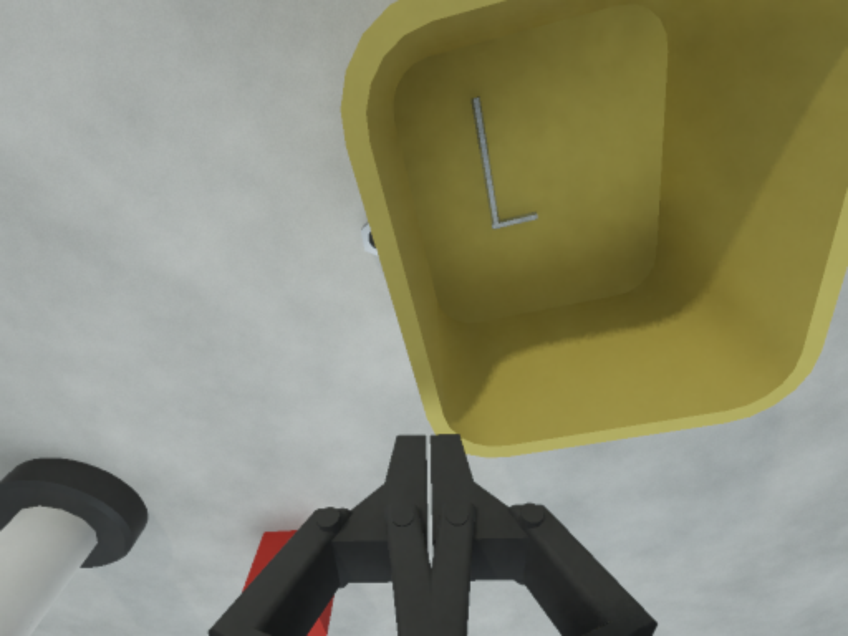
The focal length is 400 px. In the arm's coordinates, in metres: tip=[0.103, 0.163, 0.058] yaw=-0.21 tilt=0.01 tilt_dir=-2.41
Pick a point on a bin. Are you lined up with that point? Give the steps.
Bin: at (628, 196)
Where the gripper would land: (428, 409)
Error right in the picture ≈ 0.088 m
Error up in the picture ≈ 0.044 m
Picture right, in the arm's axes = (cos(yaw), sin(yaw)) = (cos(-0.21), sin(-0.21)) = (0.978, -0.208)
Picture up, in the arm's axes = (-sin(yaw), cos(yaw)) = (0.208, 0.978)
Move = error right × picture right + error up × picture up = 0.088 × (0.978, -0.208) + 0.044 × (0.208, 0.978) = (0.095, 0.025) m
Goal = tip + move = (0.103, 0.163) + (0.095, 0.025) = (0.198, 0.188) m
Distance to move = √(0.095² + 0.025²) = 0.098 m
Lined up (within 0.02 m)? 0.098 ≥ 0.02, so no
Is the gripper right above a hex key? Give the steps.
Hex key: at (489, 173)
Where the gripper would land: (428, 409)
Error right in the picture ≈ 0.027 m
Error up in the picture ≈ 0.056 m
Picture right, in the arm's axes = (cos(yaw), sin(yaw)) = (cos(-0.21), sin(-0.21)) = (0.978, -0.208)
Picture up, in the arm's axes = (-sin(yaw), cos(yaw)) = (0.208, 0.978)
Move = error right × picture right + error up × picture up = 0.027 × (0.978, -0.208) + 0.056 × (0.208, 0.978) = (0.038, 0.049) m
Goal = tip + move = (0.103, 0.163) + (0.038, 0.049) = (0.141, 0.212) m
Distance to move = √(0.038² + 0.049²) = 0.062 m
Lined up (within 0.02 m)? 0.062 ≥ 0.02, so no
